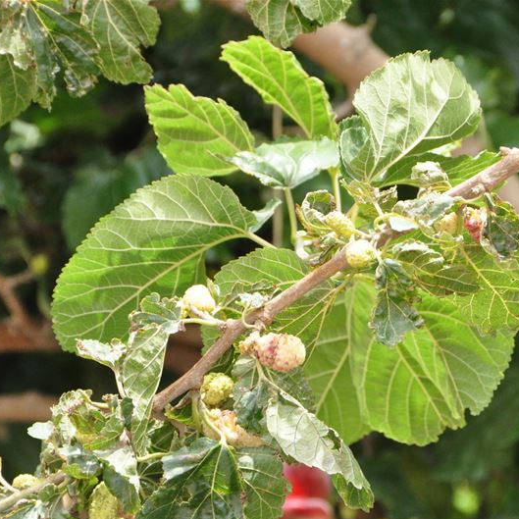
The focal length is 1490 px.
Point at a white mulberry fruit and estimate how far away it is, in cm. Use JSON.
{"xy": [275, 350], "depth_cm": 48.7}
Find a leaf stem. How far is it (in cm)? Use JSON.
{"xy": [291, 215], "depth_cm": 59.6}
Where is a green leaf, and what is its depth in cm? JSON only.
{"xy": [144, 254], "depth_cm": 56.9}
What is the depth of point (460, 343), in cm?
58.2
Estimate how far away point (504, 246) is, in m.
0.491
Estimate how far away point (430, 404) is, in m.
0.612
